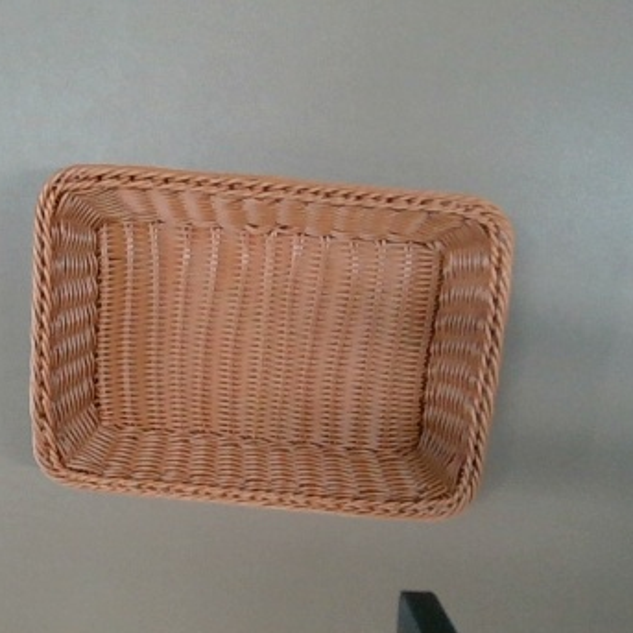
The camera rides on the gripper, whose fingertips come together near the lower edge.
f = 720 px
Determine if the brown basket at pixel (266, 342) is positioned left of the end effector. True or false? False.
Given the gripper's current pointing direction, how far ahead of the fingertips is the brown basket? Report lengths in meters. 0.429 meters.
